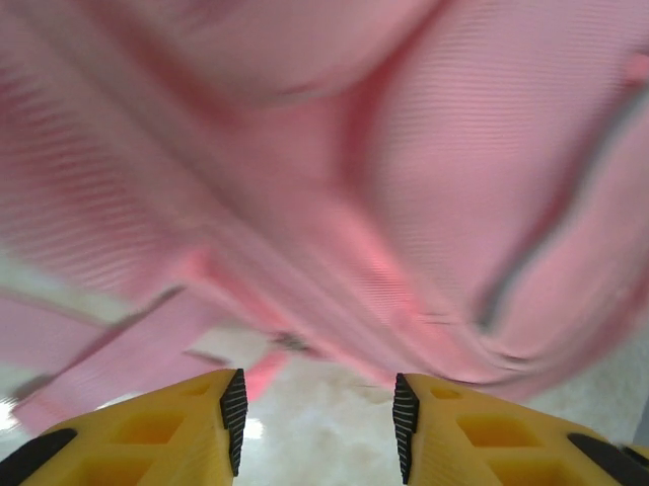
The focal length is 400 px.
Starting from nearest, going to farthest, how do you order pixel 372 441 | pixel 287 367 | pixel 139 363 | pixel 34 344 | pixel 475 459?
pixel 475 459
pixel 34 344
pixel 139 363
pixel 287 367
pixel 372 441

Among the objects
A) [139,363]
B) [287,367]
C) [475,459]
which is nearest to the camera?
[475,459]

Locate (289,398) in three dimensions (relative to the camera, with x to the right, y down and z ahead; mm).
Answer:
(-17, 91, 238)

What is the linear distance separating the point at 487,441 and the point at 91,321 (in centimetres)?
16.3

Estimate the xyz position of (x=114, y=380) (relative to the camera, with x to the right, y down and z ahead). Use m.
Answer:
(-0.093, 0.061, 0.181)

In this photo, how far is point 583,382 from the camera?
1.540 ft

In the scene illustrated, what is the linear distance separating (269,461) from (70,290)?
6.00 inches

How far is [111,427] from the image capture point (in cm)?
6.6

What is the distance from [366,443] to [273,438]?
0.264 feet

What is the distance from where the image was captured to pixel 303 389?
0.24 metres

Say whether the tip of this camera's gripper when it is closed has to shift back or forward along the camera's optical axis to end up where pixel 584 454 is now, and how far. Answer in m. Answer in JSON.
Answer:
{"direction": "back", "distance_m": 0.035}

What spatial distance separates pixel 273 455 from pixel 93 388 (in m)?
0.12

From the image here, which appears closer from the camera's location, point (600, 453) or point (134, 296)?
point (600, 453)

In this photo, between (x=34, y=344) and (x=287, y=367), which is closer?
(x=34, y=344)

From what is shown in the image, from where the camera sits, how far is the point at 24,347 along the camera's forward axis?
16.0 cm

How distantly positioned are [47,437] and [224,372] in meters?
0.03

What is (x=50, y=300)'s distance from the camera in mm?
162

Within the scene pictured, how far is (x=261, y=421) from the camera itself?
22.9cm

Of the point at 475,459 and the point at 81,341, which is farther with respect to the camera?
the point at 81,341

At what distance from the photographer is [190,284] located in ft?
0.62

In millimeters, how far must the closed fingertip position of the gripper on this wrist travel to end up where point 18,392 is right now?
143

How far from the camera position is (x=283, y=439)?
0.24 meters

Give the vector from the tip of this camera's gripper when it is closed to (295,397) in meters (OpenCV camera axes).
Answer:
(-0.014, 0.057, 0.146)

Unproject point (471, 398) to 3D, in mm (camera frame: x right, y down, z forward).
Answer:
(29, 29, 76)

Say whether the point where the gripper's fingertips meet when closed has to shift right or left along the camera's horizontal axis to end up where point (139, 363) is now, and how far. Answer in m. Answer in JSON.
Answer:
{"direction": "left", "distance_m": 0.084}

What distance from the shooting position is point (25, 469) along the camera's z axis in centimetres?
5.5

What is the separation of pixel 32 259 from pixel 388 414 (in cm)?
24.2
